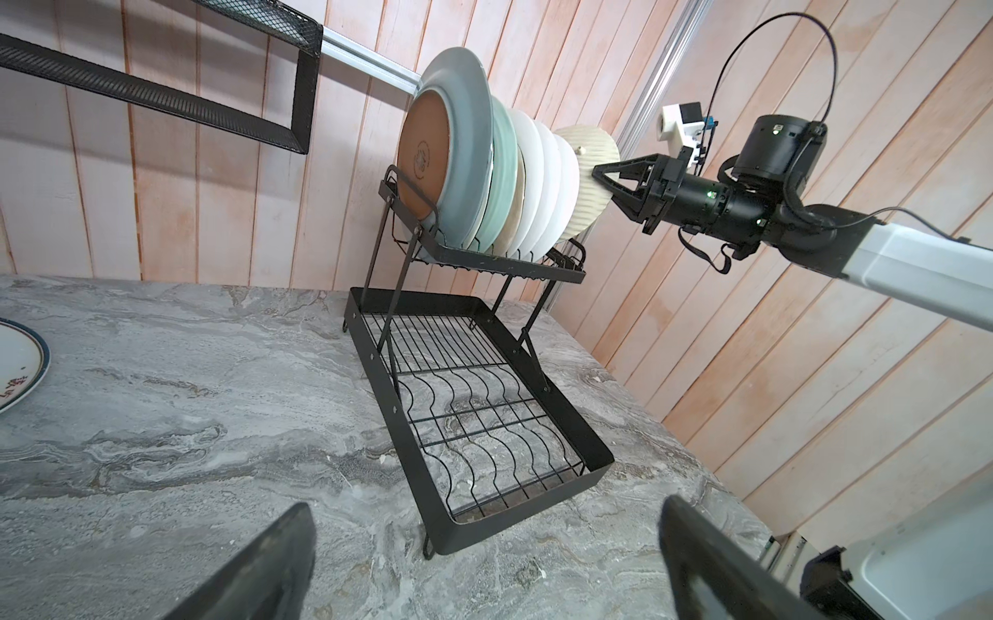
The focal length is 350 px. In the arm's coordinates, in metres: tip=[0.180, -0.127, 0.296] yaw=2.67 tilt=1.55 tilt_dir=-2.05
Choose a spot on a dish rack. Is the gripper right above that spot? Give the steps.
Dish rack: at (498, 446)
Going straight down, the gripper lands: below the picture
Offset right in the picture: about 0.133 m
Offset up in the picture: about 0.321 m
Picture right, in the arm's axes = (cos(yaw), sin(yaw)) = (cos(2.67), sin(2.67)) = (-0.891, 0.454)
Picture up, in the arm's axes = (-sin(yaw), cos(yaw)) = (-0.454, -0.891)
Move = offset right * picture right + offset up * picture up = 0.133 * (-0.891, 0.454) + 0.321 * (-0.454, -0.891) = (-0.264, -0.226) m
New position = tip + move = (0.180, -0.127) + (-0.264, -0.226) = (-0.084, -0.353) m
Distance to move = sqrt((-0.264)^2 + (-0.226)^2) = 0.348 m
Lined up (within 0.02 m)? 0.348 >= 0.02, so no
